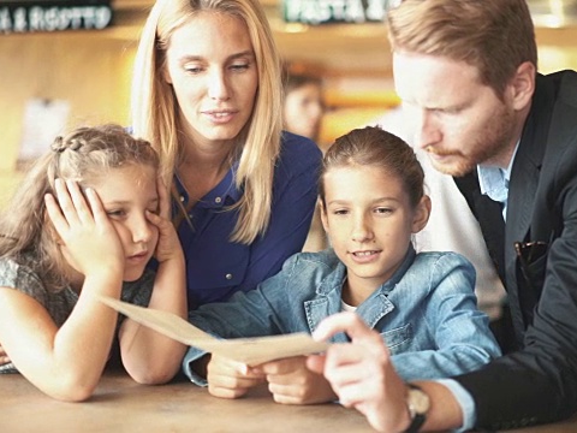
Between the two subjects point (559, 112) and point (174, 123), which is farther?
point (174, 123)

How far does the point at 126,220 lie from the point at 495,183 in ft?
2.29

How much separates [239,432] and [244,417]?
8cm

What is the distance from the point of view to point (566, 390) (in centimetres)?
177

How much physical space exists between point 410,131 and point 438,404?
1093mm

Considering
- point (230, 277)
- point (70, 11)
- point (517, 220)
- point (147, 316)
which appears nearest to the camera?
point (147, 316)

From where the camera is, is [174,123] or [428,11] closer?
[428,11]

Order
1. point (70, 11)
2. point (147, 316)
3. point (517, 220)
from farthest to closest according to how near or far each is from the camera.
point (70, 11), point (517, 220), point (147, 316)

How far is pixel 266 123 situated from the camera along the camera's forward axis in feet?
7.88

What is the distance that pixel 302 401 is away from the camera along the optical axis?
1880 millimetres

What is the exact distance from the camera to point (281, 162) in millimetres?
2496

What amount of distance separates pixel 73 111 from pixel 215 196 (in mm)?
6013

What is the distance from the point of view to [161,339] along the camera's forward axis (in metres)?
2.10

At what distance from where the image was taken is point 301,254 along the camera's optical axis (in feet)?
7.53

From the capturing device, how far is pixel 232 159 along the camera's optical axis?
8.16ft

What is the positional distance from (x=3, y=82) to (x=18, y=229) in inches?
260

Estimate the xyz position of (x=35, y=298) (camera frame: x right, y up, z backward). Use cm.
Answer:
(-45, -15, -210)

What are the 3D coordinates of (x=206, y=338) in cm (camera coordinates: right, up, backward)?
(-12, -18, -173)

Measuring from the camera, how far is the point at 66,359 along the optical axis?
195 cm

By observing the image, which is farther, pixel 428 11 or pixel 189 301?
pixel 189 301

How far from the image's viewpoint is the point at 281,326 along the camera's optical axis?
2269mm

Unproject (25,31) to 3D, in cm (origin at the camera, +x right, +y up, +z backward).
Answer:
(-168, 118, -761)

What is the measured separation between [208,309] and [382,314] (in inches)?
14.4
